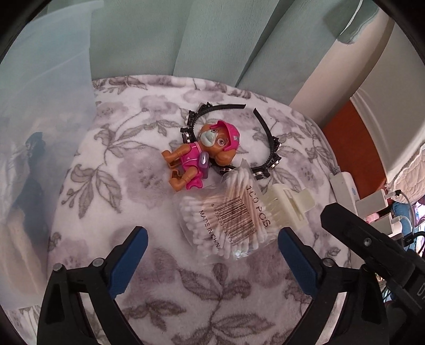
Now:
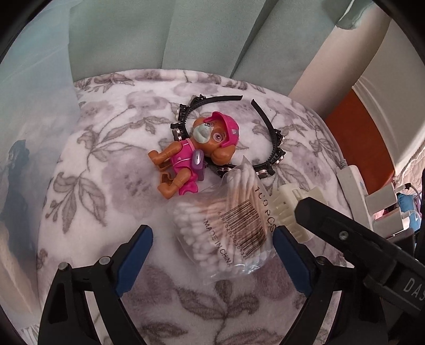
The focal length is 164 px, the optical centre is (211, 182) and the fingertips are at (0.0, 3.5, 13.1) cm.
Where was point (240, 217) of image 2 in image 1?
[230, 210]
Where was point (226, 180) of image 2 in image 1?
[225, 179]
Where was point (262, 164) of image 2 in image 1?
[259, 167]
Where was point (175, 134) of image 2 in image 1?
[185, 137]
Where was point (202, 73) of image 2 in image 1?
[210, 81]
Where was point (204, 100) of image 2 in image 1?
[210, 108]
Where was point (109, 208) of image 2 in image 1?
[124, 197]
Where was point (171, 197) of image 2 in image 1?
[180, 190]
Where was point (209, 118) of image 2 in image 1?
[215, 125]
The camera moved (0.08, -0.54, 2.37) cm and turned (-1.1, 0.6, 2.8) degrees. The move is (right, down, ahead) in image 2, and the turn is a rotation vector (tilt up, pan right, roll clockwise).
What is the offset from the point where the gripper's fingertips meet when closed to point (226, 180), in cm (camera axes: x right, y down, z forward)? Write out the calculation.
In image 1: (225, 179)
Lens distortion: small
With the camera's turn undone = (225, 179) rotated by (1.1, -0.6, -2.8) degrees = (223, 175)
Parallax in y = 175 - 180 = -5 px, too small to triangulate
Depth by eye ≈ 11.8 cm
Right of the camera = (x - centre x) * depth / focal length = (226 - 211) * 11.8 / 164 = 1.1 cm
Down from the camera = (y - centre y) * depth / focal length = (180 - 182) * 11.8 / 164 = -0.1 cm
Offset = (right, down, depth) - fingertips = (1.1, -0.1, 11.8) - (0.0, 3.5, 13.1) = (1.1, -3.6, -1.3) cm
Between the fingers? no
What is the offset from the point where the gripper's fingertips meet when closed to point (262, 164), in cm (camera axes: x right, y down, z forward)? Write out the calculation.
In image 1: (259, 167)
Lens distortion: small
With the camera's turn undone = (259, 167) rotated by (1.1, -0.6, -2.8) degrees = (256, 162)
Parallax in x = 256 - 262 = -6 px, too small to triangulate
Depth by eye ≈ 15.6 cm
Right of the camera = (x - centre x) * depth / focal length = (262 - 211) * 15.6 / 164 = 4.9 cm
Down from the camera = (y - centre y) * depth / focal length = (164 - 182) * 15.6 / 164 = -1.7 cm
Offset = (right, down, depth) - fingertips = (4.9, -1.7, 15.6) - (0.0, 3.5, 13.1) = (4.9, -5.2, 2.5) cm
Between the fingers? no
